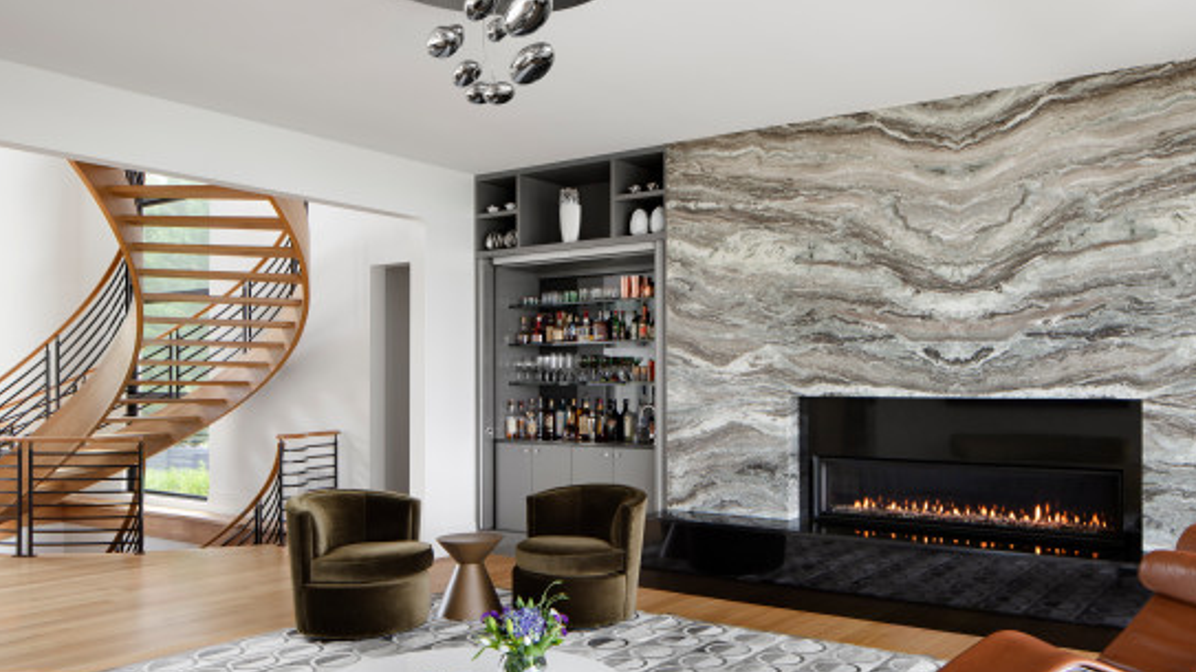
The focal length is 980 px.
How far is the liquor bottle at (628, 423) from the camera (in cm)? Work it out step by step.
Endpoints: (628, 399), (625, 443)
True span ≈ 32.6 cm
Apparent span = √((628 - 625)² + (443 - 399)²) = 44 px
Depth = focal length × true span / apparent span = 980 × 32.6 / 44 = 726.1 cm
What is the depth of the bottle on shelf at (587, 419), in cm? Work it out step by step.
Endpoints: (586, 400), (586, 442)
True span ≈ 32.5 cm
Apparent span = 442 - 400 = 42 px
Depth = focal length × true span / apparent span = 980 × 32.5 / 42 = 758.3 cm
